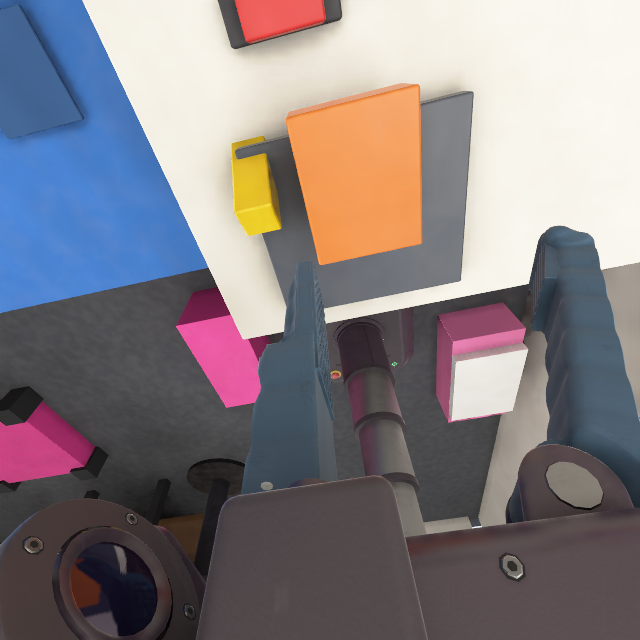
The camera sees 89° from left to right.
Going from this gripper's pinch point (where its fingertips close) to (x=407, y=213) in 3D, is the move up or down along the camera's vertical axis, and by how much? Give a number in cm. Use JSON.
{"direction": "up", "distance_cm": 5.3}

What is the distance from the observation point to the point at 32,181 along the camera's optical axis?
0.535 meters

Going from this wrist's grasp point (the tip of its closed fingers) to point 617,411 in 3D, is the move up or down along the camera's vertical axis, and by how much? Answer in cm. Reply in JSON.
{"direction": "down", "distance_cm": 4.7}

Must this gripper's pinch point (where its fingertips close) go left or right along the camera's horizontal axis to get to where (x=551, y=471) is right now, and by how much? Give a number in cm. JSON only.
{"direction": "right", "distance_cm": 5.8}

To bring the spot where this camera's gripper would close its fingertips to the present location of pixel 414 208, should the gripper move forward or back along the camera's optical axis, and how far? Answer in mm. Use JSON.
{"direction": "forward", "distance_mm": 23}

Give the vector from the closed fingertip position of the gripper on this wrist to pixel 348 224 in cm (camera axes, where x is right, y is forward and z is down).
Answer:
(2.1, 2.7, -4.6)

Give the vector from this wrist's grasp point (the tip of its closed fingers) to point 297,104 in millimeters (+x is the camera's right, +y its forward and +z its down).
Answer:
(-18, 53, -149)

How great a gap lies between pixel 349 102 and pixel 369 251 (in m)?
0.096

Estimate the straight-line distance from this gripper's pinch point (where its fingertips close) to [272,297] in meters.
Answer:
0.171

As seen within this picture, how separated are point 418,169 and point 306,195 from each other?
0.247ft

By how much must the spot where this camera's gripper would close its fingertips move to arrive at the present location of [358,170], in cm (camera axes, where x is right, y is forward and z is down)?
(2.5, 0.6, -7.4)

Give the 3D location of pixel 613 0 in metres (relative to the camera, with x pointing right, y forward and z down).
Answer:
(0.208, 0.228, -0.227)

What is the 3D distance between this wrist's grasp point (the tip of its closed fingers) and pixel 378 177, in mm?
82

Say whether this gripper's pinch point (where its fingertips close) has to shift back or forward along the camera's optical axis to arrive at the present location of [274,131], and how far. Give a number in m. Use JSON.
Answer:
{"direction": "forward", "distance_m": 0.064}

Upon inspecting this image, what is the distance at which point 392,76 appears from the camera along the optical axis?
248 millimetres

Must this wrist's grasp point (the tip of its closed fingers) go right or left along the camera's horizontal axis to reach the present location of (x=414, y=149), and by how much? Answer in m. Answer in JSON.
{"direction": "right", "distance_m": 0.060}

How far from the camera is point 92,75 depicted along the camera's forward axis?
456 mm

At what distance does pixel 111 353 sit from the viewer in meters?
1.449

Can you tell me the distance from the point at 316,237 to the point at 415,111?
97 millimetres

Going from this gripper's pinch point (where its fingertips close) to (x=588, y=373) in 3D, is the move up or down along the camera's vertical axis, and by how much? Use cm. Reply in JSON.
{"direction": "down", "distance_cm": 3.9}
